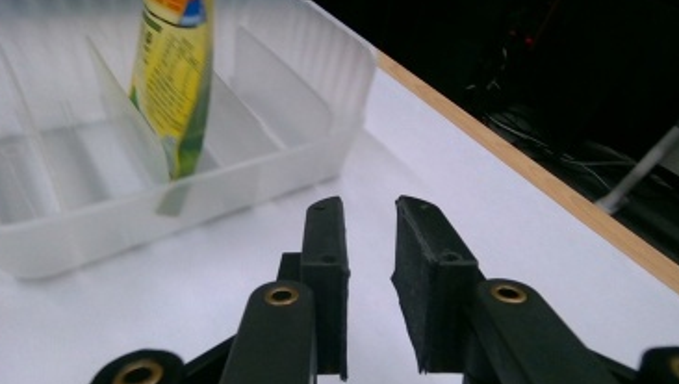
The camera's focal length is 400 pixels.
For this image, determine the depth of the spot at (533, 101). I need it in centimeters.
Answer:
190.3
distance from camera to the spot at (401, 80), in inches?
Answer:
18.9
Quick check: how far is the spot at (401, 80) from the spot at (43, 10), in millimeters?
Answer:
347
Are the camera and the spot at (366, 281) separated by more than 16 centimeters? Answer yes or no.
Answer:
Yes.
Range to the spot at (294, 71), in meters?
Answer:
0.298
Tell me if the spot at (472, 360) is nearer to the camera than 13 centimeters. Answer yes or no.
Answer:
Yes.
